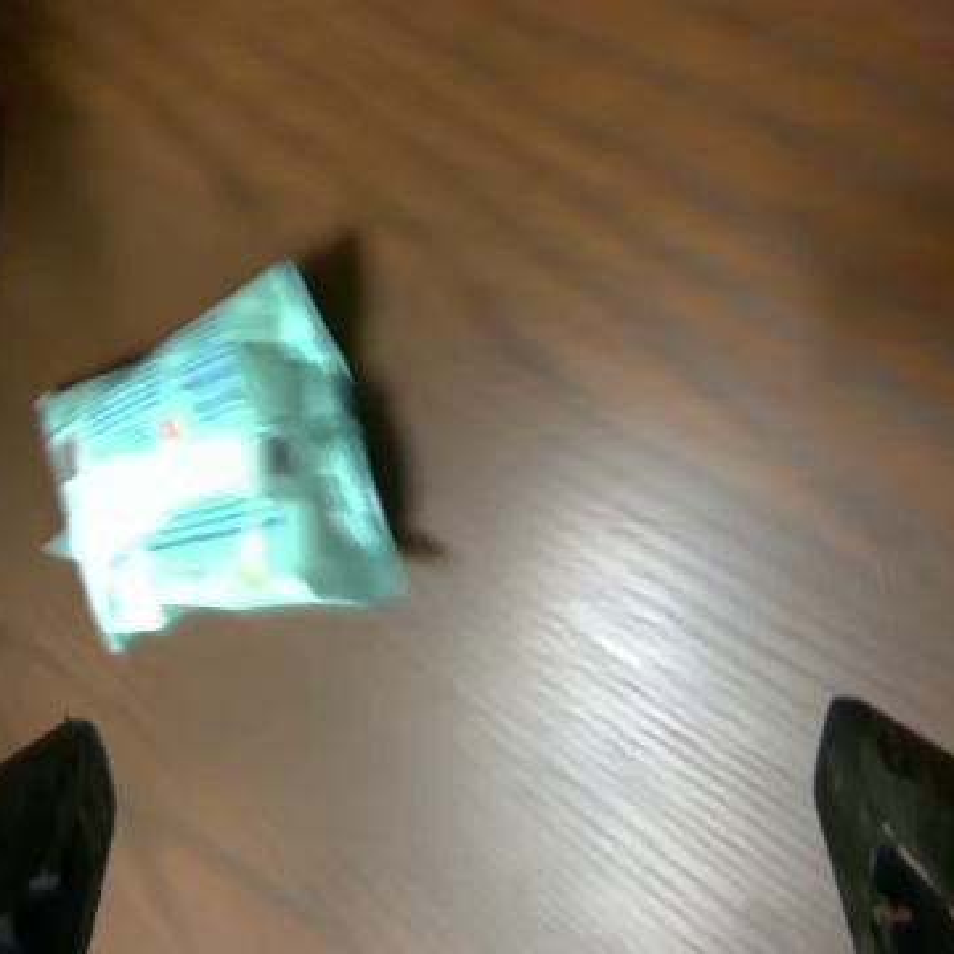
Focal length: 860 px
The pale teal plastic packet: left or right of the hand?
left
2.4in forward along the gripper axis — would that still leave it short of the pale teal plastic packet? Write 1 for yes and 0 for no.
1
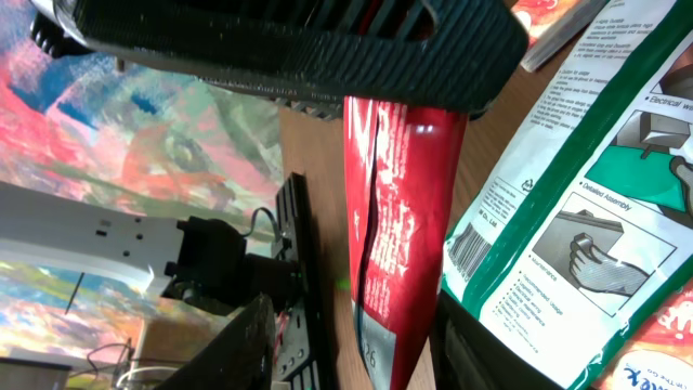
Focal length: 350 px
The barcode: left or right of the hand?
right
2.1in forward along the gripper axis — would that still leave it short of the pale green packet at column 583, row 217? Write 1 for yes and 0 for no.
1
